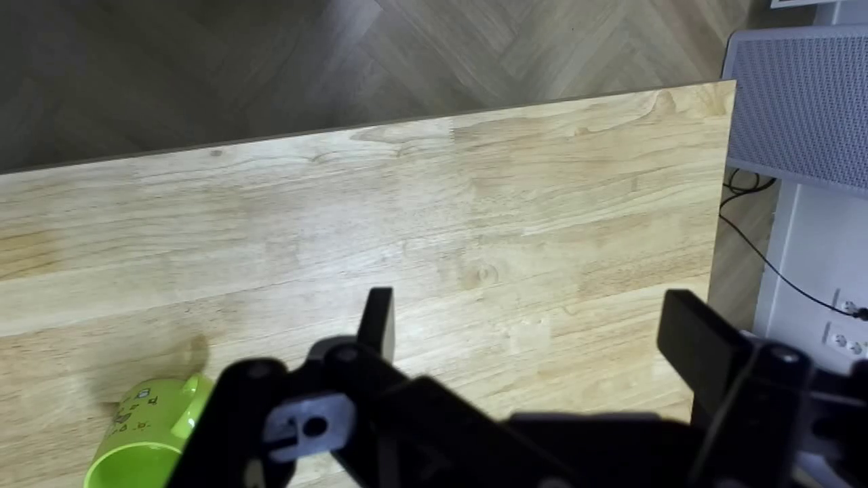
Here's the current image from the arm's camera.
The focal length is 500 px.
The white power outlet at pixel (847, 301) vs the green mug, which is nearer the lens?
green mug
